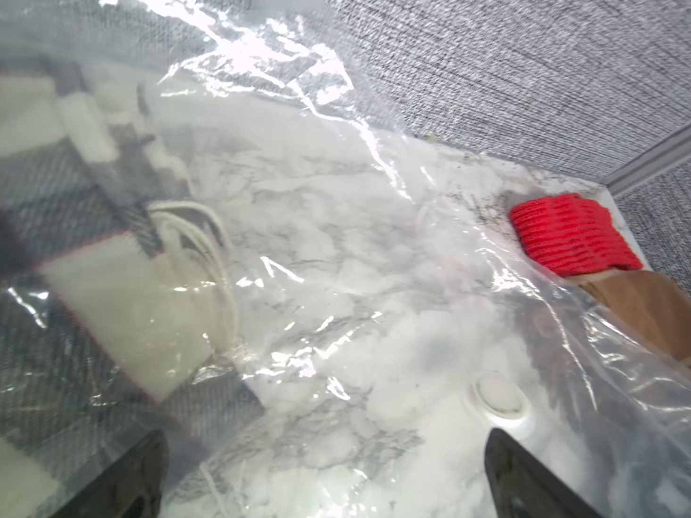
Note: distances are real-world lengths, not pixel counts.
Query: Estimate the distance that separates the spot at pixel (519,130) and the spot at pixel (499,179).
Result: 74 mm
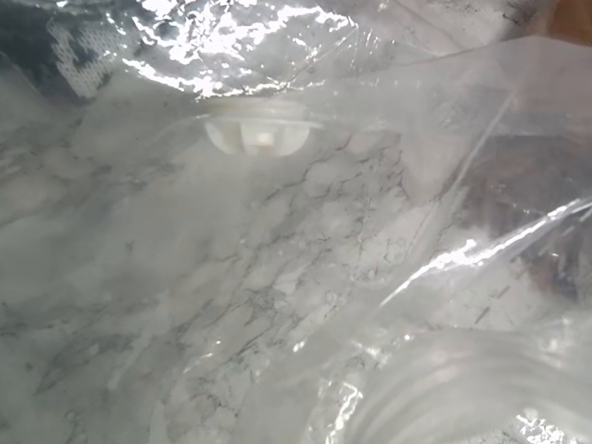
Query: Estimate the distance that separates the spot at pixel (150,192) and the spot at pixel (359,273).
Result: 120 mm
